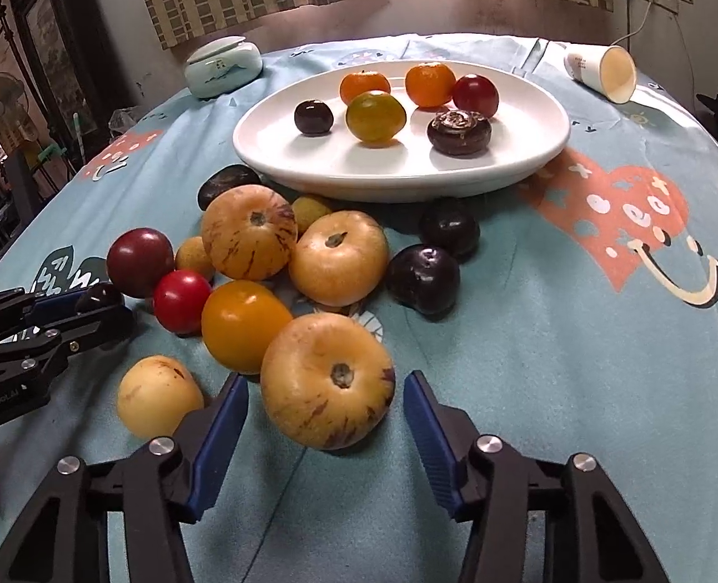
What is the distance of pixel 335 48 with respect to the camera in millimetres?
483

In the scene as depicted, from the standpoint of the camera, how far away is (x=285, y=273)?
0.162m

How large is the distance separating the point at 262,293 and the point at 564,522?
4.94 inches

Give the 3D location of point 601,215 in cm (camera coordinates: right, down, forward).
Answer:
(14.7, -4.5, 16.4)

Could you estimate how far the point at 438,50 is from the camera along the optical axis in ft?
1.281

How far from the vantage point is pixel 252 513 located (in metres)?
0.101

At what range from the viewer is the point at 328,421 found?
0.096 meters

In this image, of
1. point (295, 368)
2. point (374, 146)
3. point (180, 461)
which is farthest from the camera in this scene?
point (374, 146)

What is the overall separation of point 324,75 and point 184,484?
1.188 feet

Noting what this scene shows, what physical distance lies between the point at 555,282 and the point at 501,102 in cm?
20.1

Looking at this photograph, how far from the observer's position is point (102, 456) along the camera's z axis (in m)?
0.115

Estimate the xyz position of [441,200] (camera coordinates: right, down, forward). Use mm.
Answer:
(42, -45, 163)

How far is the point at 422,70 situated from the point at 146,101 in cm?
162.6

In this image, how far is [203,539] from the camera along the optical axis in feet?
0.308

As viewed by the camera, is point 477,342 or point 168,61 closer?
point 477,342

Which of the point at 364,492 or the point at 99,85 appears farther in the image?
the point at 99,85

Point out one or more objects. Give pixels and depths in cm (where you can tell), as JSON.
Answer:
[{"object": "white plate", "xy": [526, 152]}, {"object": "striped yellow melon", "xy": [326, 380], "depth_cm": 10.1}]

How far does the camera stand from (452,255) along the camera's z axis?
0.157m
